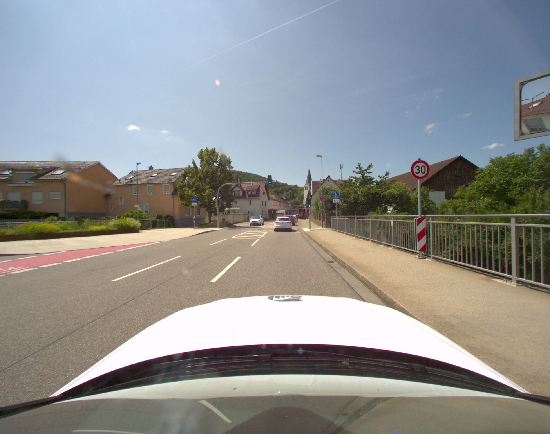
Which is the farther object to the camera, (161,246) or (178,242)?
(178,242)

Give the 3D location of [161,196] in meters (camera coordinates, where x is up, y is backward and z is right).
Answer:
(3.14, -32.63, -17.02)

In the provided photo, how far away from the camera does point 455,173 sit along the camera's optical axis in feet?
101

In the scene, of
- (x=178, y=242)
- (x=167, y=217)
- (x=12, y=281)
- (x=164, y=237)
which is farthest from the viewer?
(x=167, y=217)

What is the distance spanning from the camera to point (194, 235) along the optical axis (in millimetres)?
16522

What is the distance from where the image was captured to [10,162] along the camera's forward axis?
33.3 meters

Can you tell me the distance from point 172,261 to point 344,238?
360 inches

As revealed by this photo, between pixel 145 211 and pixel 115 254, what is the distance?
2827cm

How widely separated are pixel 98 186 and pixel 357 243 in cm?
3940

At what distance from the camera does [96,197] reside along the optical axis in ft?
109

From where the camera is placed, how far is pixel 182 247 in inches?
413

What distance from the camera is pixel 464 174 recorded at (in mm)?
30719

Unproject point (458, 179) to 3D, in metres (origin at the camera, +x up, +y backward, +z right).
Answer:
(5.50, -30.77, 27.45)

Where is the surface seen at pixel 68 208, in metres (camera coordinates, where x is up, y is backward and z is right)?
(1.14, -30.03, -28.08)

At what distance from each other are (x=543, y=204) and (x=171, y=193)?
37.0 meters

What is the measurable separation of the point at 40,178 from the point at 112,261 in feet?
114

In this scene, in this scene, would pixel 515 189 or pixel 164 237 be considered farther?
pixel 515 189

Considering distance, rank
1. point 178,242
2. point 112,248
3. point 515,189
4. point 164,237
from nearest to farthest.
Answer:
point 112,248, point 178,242, point 164,237, point 515,189

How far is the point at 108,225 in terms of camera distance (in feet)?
53.5

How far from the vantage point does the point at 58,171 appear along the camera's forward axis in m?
31.0

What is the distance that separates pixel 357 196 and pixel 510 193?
1227 centimetres

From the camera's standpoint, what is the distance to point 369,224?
10.7 m

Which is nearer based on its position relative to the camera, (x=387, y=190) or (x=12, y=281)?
(x=12, y=281)
